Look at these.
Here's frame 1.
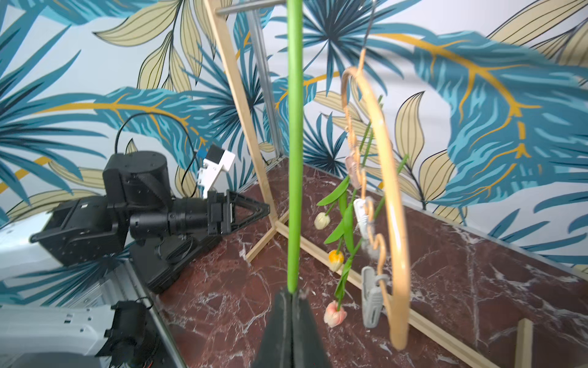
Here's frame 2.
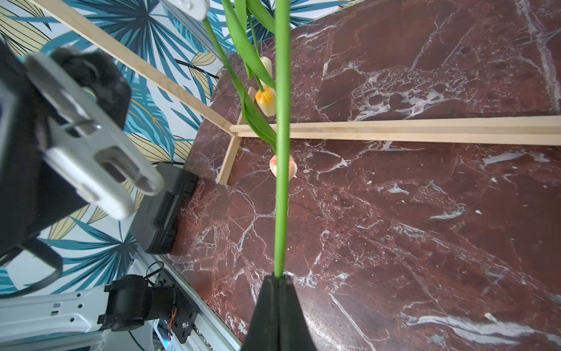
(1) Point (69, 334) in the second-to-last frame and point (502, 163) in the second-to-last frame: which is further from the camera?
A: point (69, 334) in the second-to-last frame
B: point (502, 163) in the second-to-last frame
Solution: B
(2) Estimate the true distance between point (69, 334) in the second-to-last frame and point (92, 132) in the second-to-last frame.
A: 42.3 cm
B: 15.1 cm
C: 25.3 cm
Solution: A
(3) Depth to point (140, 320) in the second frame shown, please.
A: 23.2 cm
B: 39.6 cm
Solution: B
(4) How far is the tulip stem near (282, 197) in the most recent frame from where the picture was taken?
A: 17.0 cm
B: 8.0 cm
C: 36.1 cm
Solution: B
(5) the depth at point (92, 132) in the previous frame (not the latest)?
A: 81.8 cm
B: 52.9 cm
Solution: B
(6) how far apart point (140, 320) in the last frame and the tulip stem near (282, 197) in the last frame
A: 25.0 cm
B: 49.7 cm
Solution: B
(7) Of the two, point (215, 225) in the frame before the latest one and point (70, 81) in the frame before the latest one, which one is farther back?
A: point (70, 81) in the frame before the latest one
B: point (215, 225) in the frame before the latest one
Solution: A
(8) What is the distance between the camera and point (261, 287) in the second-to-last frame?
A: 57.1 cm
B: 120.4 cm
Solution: A
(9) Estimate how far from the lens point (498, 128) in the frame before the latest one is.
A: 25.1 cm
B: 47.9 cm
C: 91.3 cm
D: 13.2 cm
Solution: B
